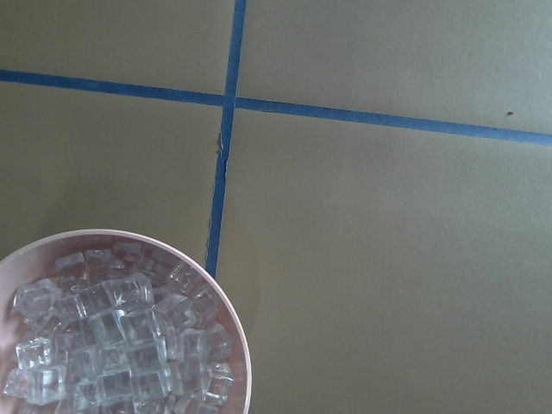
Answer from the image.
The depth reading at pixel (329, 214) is 0.368 m.
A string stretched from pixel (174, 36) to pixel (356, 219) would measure 0.234 m.
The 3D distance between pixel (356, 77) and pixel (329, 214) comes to 0.128 m.
